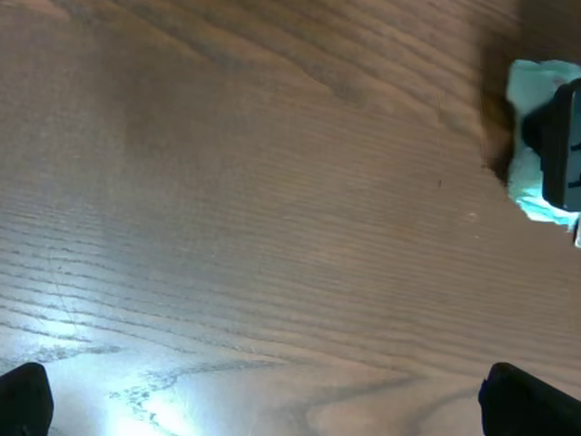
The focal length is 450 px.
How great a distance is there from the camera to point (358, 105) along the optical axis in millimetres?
303

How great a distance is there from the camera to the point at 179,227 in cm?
27.3

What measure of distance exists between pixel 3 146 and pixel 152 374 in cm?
16.1

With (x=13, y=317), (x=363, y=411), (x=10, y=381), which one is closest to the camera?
(x=10, y=381)

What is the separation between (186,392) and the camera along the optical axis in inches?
11.28

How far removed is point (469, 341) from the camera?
357mm

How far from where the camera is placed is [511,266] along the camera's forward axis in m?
0.362

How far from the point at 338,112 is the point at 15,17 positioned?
194 millimetres

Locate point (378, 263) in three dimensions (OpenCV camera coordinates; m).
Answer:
(0.062, 0.033, 0.322)

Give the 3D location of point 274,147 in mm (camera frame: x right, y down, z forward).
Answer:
(-10, -45, 288)

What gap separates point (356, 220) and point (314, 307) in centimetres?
6.6

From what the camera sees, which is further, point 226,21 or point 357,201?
point 357,201

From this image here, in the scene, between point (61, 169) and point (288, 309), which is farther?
point (288, 309)

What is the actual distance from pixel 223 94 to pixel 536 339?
1.046 ft

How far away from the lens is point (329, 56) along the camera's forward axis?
0.961 feet

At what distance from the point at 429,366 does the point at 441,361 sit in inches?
0.43

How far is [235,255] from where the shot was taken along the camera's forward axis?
28.8cm

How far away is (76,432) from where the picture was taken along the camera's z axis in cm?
26.6

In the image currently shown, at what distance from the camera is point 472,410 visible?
367 mm

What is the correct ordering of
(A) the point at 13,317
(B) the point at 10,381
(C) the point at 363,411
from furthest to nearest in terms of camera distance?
(C) the point at 363,411 > (A) the point at 13,317 > (B) the point at 10,381

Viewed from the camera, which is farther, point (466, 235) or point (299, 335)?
point (466, 235)

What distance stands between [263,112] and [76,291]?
157 mm

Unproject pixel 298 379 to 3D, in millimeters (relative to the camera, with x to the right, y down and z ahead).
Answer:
(5, 113, 312)
